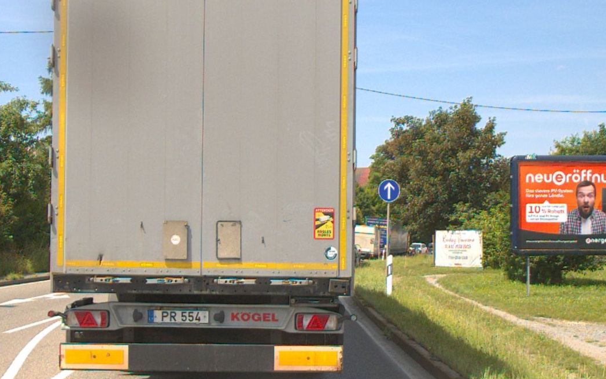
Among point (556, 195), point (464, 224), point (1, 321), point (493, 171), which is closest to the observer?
point (1, 321)

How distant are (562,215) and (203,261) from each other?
73.3ft

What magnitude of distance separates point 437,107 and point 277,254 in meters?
46.5

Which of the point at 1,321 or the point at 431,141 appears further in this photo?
the point at 431,141

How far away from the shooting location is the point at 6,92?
33.3 meters

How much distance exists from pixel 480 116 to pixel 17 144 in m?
29.5

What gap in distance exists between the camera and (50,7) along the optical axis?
7635mm

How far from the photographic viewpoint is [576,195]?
28.4 meters

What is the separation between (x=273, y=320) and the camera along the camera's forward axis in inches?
312

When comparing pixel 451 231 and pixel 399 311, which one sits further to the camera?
pixel 451 231

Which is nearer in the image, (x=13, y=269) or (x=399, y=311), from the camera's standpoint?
(x=399, y=311)

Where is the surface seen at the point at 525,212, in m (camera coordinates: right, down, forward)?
(6.67, 0.65, 28.35)

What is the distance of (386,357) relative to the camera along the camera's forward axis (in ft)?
38.8

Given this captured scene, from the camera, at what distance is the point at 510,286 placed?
1273 inches

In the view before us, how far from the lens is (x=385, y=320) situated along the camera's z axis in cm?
1569

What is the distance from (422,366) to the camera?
432 inches

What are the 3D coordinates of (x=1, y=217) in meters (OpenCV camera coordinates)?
(-9.35, 0.81, 28.58)

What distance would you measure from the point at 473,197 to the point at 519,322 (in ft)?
104

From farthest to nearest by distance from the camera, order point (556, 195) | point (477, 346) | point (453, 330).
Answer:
point (556, 195)
point (453, 330)
point (477, 346)

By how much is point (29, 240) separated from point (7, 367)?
2410cm

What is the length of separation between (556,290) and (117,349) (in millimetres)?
24411

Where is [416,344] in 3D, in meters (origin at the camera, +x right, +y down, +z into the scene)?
(1.47, 1.91, 12.10)

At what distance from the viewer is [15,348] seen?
472 inches
